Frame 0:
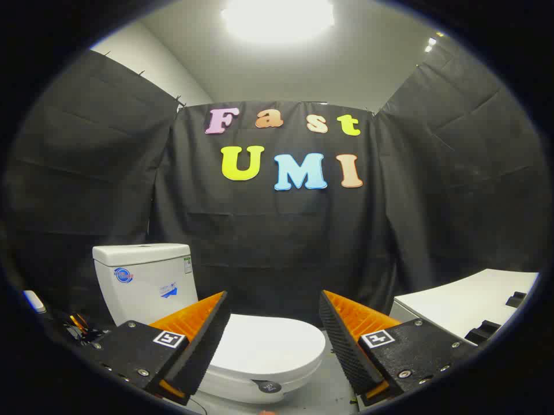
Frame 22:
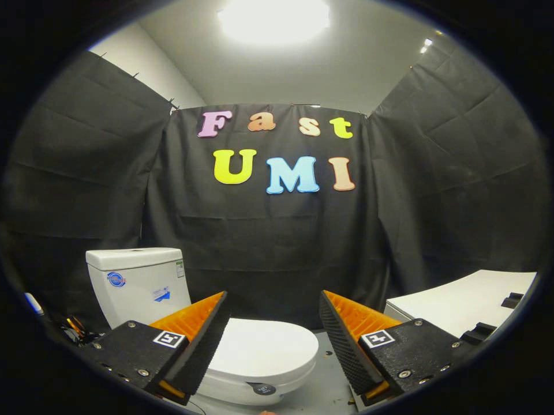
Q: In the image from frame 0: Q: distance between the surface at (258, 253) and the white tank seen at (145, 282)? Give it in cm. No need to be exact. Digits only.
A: 90
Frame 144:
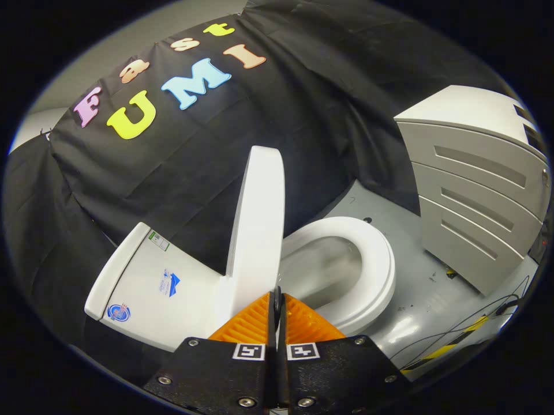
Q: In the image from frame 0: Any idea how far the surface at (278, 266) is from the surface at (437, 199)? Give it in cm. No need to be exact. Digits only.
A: 111
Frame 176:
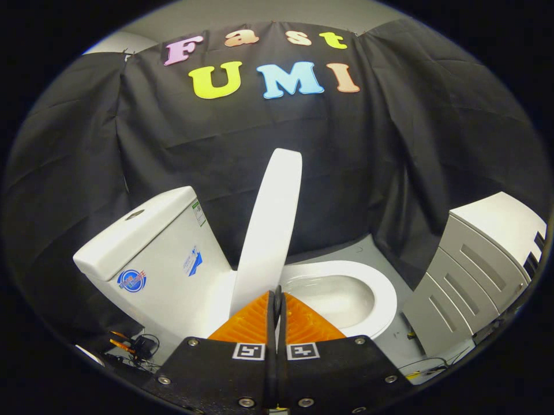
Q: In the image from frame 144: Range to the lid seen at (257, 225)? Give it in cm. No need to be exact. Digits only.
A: 14
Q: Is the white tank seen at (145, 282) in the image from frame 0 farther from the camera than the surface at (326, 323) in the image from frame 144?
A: yes
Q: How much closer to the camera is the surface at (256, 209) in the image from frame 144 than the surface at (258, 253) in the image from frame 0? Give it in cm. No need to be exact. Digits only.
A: 109
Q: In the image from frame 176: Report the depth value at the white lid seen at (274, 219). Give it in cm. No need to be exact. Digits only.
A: 14
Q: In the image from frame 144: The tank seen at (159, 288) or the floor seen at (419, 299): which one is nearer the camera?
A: tank
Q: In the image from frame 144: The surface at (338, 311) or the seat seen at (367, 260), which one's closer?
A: surface at (338, 311)
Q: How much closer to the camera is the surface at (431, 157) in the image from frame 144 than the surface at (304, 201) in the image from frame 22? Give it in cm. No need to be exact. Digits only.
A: 108
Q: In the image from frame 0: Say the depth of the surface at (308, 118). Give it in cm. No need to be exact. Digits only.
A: 158
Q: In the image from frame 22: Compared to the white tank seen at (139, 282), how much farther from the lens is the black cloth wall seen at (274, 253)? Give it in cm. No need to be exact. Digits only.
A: 86
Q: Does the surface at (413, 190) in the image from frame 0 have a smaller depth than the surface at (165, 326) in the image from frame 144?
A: no
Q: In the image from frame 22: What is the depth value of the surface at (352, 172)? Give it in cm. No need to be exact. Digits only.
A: 143
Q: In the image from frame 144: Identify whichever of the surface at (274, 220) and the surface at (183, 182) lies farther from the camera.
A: surface at (183, 182)
